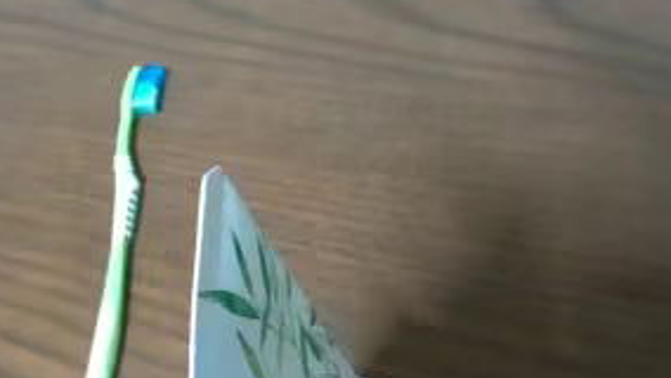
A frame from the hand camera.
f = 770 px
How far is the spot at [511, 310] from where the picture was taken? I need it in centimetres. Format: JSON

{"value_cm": 32.4}

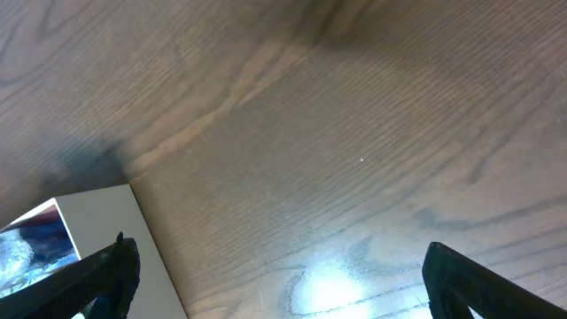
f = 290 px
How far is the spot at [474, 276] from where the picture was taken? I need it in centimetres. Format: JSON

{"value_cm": 7.1}

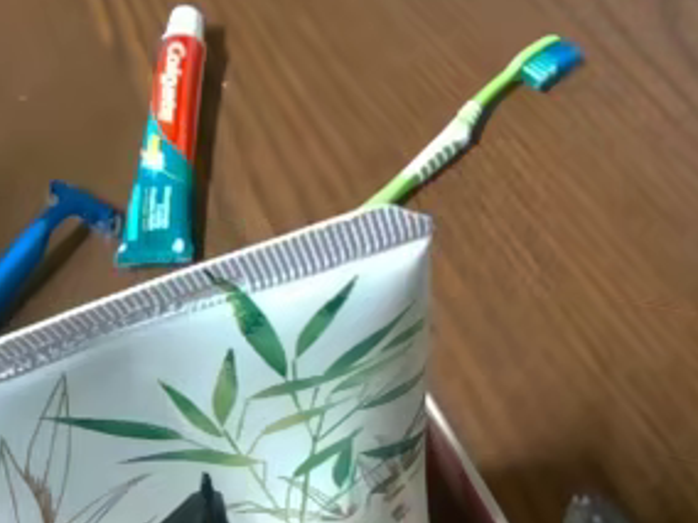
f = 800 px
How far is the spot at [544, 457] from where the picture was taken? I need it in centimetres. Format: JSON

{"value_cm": 27.6}

